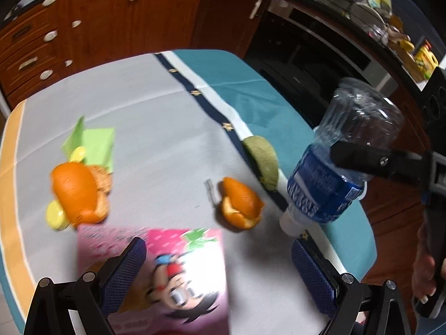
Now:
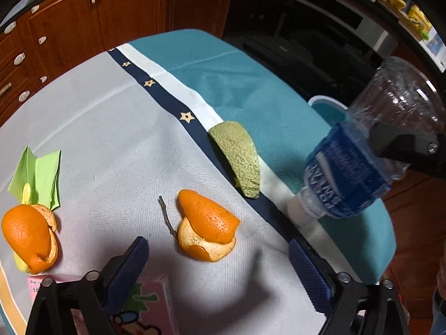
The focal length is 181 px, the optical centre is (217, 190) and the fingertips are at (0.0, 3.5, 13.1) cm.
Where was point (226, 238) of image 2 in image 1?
[254, 214]
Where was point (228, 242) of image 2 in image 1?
[256, 216]
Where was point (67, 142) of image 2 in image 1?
[120, 123]
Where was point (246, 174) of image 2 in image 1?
[270, 173]
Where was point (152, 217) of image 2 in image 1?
[201, 193]
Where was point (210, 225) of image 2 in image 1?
[245, 203]
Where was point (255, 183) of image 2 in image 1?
[274, 181]
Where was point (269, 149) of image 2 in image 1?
[283, 160]
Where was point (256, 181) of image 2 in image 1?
[275, 180]
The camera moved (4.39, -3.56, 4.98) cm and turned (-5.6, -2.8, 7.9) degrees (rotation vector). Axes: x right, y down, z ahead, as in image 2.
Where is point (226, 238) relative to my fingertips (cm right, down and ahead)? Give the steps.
Match in image 1: (254, 214)
Lens distortion: small
Without the rotation = (254, 214) rotated by (5.6, 2.8, -7.9) degrees = (265, 190)
Disparity in y = 190 - 238 = -48 px
Pixels from centre = 190 - 190 = 0 px
Depth = (focal length * move down - pixels from centre * move ahead) / disparity = (181 * (-3.56) - 0 * 4.98) / (-48) = (-644.36 - 0) / (-48) = -644.36 / (-48) = 13.4 cm
Right of the camera = (x - centre x) * depth / focal length = (226 - 217) * 13.4 / 181 = 0.7 cm
Down from the camera = (y - centre y) * depth / focal length = (238 - 190) * 13.4 / 181 = 3.6 cm
Offset = (right, down, depth) - fingertips = (0.7, 3.6, 13.4) - (0.0, 3.5, 13.1) = (0.7, 0.1, 0.3) cm
Between the fingers? yes
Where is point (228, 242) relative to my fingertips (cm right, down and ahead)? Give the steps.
Match in image 1: (256, 216)
Lens distortion: small
Without the rotation = (256, 216) rotated by (5.6, 2.8, -7.9) degrees = (267, 192)
Disparity in y = 192 - 242 = -50 px
Pixels from centre = 192 - 190 = 2 px
Depth = (focal length * move down - pixels from centre * move ahead) / disparity = (181 * (-3.56) - 2 * 4.98) / (-50) = (-644.36 - 9.96) / (-50) = -654.32 / (-50) = 13.1 cm
Right of the camera: about 0.9 cm
Down from the camera: about 3.9 cm
Offset = (right, down, depth) - fingertips = (0.9, 3.9, 13.1) - (0.0, 3.5, 13.1) = (0.9, 0.4, 0.0) cm
Between the fingers? yes
